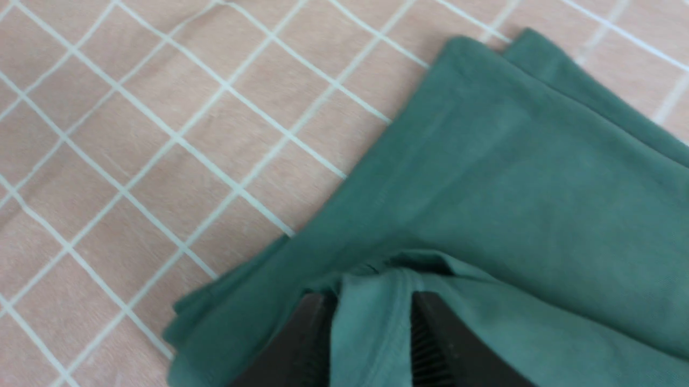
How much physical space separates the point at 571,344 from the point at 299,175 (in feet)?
0.48

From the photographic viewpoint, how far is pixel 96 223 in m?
0.26

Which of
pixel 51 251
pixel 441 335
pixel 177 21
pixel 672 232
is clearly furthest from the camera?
pixel 177 21

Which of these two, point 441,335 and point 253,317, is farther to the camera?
point 253,317

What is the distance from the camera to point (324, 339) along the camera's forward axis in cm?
9.9

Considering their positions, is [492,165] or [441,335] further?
[492,165]

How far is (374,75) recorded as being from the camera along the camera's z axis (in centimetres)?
26.6

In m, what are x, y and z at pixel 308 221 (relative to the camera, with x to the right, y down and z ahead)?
(-0.023, 0.010, 0.241)

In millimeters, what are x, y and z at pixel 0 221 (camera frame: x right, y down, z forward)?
(-188, 10, 259)

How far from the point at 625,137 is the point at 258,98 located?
0.19 metres

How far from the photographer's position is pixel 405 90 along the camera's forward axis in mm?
260

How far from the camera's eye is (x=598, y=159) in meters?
0.23

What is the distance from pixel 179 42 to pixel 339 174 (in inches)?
5.01

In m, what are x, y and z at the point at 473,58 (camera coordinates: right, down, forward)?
(0.061, -0.074, 0.251)

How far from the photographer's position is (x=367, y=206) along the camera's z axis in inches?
9.41

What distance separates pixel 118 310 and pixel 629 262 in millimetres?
236

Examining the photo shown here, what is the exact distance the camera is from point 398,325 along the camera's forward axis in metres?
0.22

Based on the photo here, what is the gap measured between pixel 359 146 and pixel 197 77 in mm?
102

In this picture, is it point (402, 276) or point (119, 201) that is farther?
point (119, 201)

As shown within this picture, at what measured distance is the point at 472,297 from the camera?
218 mm

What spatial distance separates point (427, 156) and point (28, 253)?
210 mm

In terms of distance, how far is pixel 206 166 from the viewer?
25.9 cm

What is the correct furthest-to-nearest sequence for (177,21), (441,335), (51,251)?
(177,21), (51,251), (441,335)
